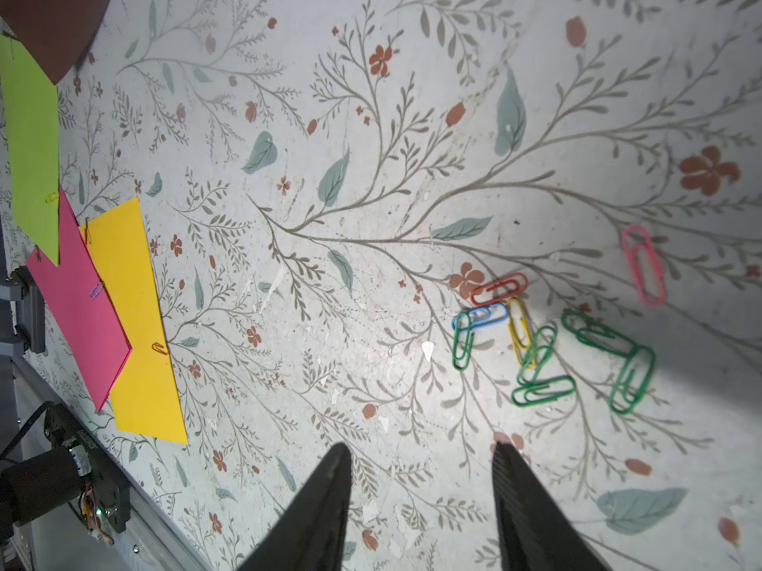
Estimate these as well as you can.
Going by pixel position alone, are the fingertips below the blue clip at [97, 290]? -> Yes
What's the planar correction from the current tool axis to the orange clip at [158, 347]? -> Left 24.0cm, down 9.1cm
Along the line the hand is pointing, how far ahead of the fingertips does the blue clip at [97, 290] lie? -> 22.5cm
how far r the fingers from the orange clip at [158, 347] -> 30.6cm
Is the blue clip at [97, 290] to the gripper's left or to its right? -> Left
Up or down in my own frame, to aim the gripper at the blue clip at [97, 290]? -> Down
